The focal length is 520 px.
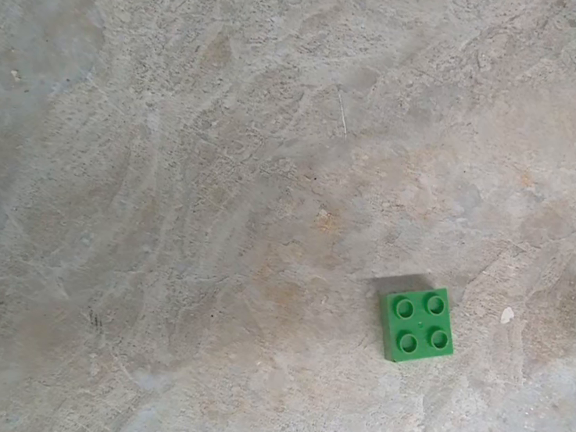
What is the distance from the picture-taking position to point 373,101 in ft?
0.919

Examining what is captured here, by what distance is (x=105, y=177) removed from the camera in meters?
0.272

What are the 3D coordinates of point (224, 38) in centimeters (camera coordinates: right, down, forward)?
(-2.8, -8.1, 28.4)

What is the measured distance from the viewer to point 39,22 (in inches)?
11.15

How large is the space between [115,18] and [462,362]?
235 millimetres

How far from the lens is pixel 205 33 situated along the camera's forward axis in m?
0.284

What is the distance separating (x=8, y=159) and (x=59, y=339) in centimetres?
8.1

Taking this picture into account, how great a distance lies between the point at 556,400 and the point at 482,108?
15.6cm

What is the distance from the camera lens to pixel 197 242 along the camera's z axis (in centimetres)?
26.7

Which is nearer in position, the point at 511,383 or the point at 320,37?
the point at 511,383

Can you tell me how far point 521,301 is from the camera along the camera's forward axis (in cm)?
26.4

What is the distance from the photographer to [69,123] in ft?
0.904

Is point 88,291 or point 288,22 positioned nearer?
point 88,291

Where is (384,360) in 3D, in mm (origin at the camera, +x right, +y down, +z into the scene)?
(50, 70, 259)

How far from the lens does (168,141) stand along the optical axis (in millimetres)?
275

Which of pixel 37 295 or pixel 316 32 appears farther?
pixel 316 32

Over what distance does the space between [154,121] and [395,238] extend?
0.130 metres

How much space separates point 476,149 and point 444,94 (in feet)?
0.107

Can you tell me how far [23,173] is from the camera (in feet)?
0.891

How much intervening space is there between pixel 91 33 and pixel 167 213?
3.45 inches

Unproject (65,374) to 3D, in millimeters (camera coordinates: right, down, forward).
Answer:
(-99, 70, 257)
